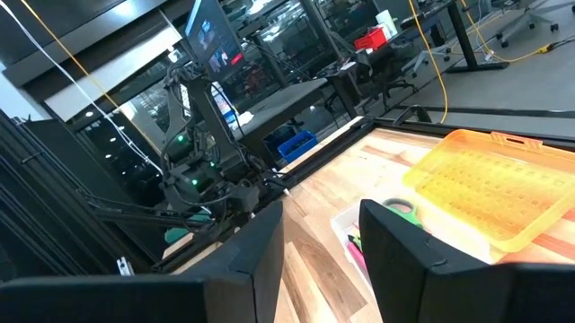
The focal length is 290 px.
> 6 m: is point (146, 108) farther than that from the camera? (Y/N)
N
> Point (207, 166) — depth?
0.57 m
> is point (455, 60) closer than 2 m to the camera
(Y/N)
N
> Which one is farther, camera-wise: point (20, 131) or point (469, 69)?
Point (469, 69)
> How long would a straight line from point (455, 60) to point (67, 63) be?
4.27 m
